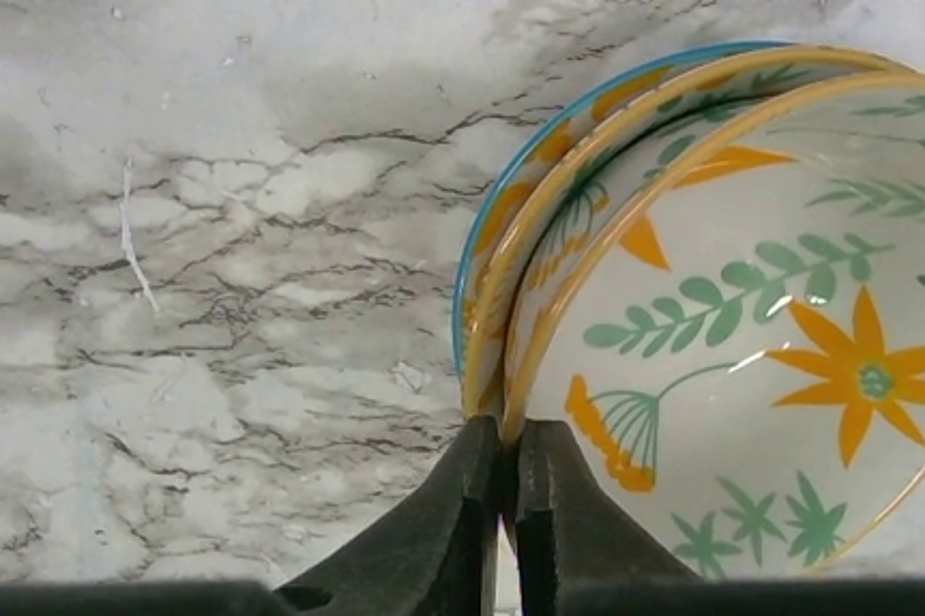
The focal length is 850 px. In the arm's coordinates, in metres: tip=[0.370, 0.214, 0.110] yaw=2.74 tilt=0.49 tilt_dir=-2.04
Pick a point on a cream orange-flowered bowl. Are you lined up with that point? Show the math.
Cream orange-flowered bowl: at (760, 378)
Going straight down, the gripper lands at: (511, 266)
Gap right in the picture ≈ 0.056 m
Gap up in the picture ≈ -0.011 m
Picture right, in the arm's axes = (cos(yaw), sin(yaw)) = (cos(2.74), sin(2.74)) = (-0.920, 0.391)
Picture up, in the arm's axes = (-sin(yaw), cos(yaw)) = (-0.391, -0.920)
Move = gap right × picture right + gap up × picture up = 0.056 × (-0.920, 0.391) + (-0.011) × (-0.391, -0.920) = (-0.047, 0.032) m
Target = tip + move = (0.370, 0.214) + (-0.047, 0.032) = (0.323, 0.246) m
Distance to move = √((-0.047)² + 0.032²) = 0.057 m
Lined up (within 0.02 m)? 0.057 ≥ 0.02, so no
